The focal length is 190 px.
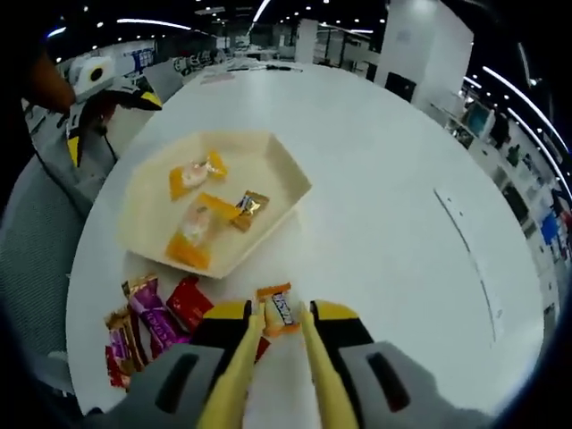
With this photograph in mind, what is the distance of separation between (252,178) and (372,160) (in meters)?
0.20

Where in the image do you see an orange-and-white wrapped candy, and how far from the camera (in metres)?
(280, 308), 0.130 metres

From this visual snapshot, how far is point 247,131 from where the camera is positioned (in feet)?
0.79

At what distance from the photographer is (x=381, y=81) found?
6.885 ft

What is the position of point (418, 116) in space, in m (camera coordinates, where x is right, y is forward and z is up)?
(0.602, 0.572, 0.451)

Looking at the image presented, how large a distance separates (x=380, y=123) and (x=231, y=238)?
0.47 m

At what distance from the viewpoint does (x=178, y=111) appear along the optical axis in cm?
38.5

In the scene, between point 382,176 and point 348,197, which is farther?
point 382,176

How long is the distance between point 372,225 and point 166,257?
0.21 m

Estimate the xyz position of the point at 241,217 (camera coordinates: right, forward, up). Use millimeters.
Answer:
(-37, 171, 1)

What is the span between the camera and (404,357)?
0.143ft

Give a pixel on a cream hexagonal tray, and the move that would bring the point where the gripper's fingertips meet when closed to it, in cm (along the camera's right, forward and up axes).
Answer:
[295,175], offset (0.3, 6.8, 10.1)

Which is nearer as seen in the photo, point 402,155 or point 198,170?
point 198,170

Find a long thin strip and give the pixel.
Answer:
[465, 241]

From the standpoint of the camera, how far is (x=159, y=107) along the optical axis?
0.738ft

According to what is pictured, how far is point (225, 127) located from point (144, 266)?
278 mm

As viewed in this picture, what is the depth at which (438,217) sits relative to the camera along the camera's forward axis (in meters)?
0.21

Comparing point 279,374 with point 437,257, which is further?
point 437,257

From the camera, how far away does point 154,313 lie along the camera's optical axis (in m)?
0.10

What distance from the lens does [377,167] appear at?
0.27 m
